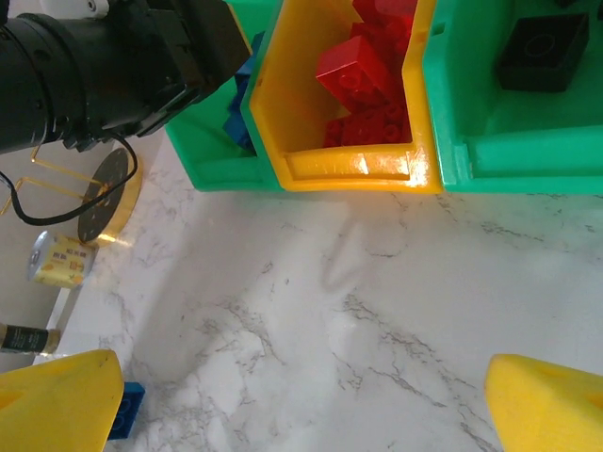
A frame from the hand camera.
Horizontal move in the image needed to bring the blue lego at column 133, row 390 to the green container at column 512, row 141: right.
Toward the red lego at column 352, row 71, the blue lego at column 133, row 390 needs a camera-frame move of 19 centimetres right, 25 centimetres up and 12 centimetres back.
For the blue lego at column 133, row 390 versus the orange-yellow container at column 292, row 105 in the camera frame, the vertical direction is down.
If the robot picked up the orange-yellow container at column 292, row 105, it would carry it to the blue lego at column 133, row 390 by moving it to the left in the frame.
